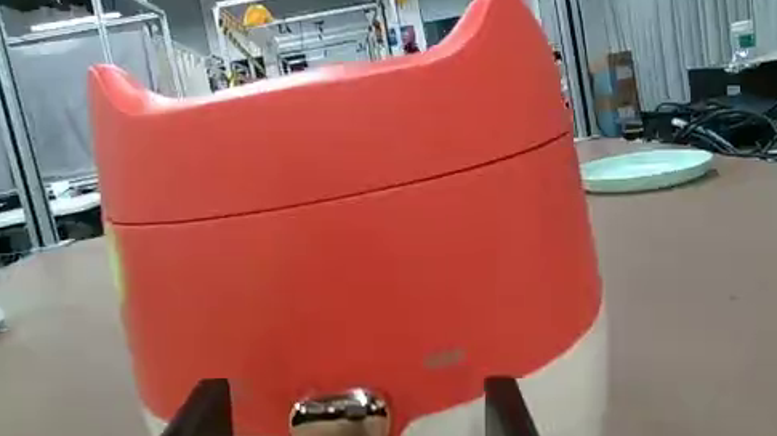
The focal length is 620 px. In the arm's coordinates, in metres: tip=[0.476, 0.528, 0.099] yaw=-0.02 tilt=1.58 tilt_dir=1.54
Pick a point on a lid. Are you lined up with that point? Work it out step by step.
Lid: at (350, 129)
Spot straight below the gripper: below the image
Offset right in the image ≈ 0.008 m
Offset up in the image ≈ 0.011 m
Image right, in the arm's axes = (cos(yaw), sin(yaw)) = (cos(-0.02), sin(-0.02)) = (1.000, -0.020)
Image up, in the arm's axes = (-sin(yaw), cos(yaw)) = (0.020, 1.000)
Move = offset right * image right + offset up * image up = 0.008 * (1.000, -0.020) + 0.011 * (0.020, 1.000) = (0.008, 0.011) m
Goal = tip + move = (0.476, 0.528) + (0.008, 0.011) = (0.484, 0.539) m
Distance to move = sqrt(0.008^2 + 0.011^2) = 0.014 m
Lined up (within 0.02 m)? 0.014 < 0.02, so yes
